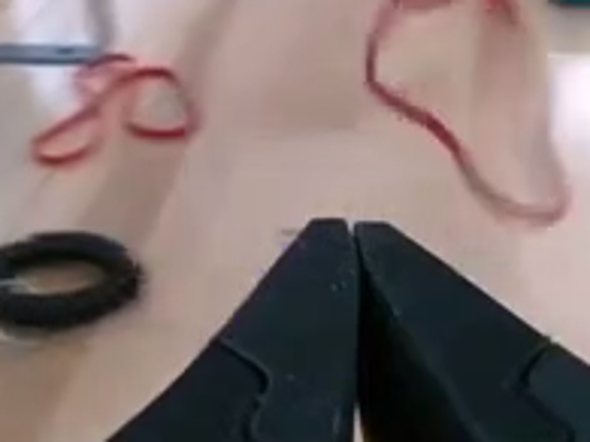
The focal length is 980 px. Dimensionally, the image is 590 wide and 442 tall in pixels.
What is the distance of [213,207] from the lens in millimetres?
359

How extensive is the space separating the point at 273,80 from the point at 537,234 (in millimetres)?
150

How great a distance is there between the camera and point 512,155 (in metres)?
0.375

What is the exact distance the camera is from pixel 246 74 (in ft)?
1.450

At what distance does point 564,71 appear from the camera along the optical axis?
0.426 meters

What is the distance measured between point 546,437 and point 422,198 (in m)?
0.295

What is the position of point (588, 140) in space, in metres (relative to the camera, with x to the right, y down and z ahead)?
(0.113, -0.032, 0.382)

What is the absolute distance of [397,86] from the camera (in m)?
0.424

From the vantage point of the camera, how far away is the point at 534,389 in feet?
0.228

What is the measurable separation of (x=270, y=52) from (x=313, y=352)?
1.292 feet

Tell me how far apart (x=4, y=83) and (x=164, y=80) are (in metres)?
0.076

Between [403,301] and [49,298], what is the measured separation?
24.0 centimetres

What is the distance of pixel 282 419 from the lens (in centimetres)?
6.5

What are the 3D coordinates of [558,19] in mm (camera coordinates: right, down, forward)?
(127, -98, 469)

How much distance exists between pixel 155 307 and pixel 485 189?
0.418ft

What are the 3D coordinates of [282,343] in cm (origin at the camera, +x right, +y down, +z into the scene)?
(-0.1, 0.9, 7.6)

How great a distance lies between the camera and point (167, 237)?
34.4cm

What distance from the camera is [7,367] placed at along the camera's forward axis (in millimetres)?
297
